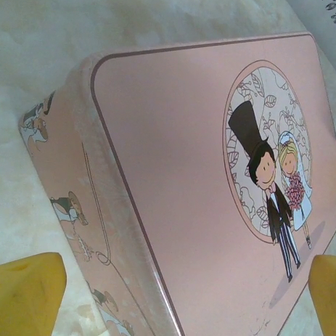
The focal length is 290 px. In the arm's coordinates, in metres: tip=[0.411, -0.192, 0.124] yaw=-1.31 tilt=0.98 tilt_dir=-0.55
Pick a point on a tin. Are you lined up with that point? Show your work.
Tin: at (176, 170)
Going straight down, the gripper lands at: (138, 258)
Gap right in the picture: about 0.016 m
Gap up in the picture: about 0.036 m
Picture right, in the arm's axes = (cos(yaw), sin(yaw)) = (cos(-1.31), sin(-1.31)) = (0.258, -0.966)
Picture up, in the arm's axes = (-sin(yaw), cos(yaw)) = (0.966, 0.258)
Move = gap right * picture right + gap up * picture up = 0.016 * (0.258, -0.966) + 0.036 * (0.966, 0.258) = (0.039, -0.006) m
New position = tip + move = (0.411, -0.192) + (0.039, -0.006) = (0.450, -0.198) m
Length of the move = sqrt(0.039^2 + (-0.006)^2) = 0.039 m
Lined up (within 0.02 m)? 0.039 >= 0.02, so no
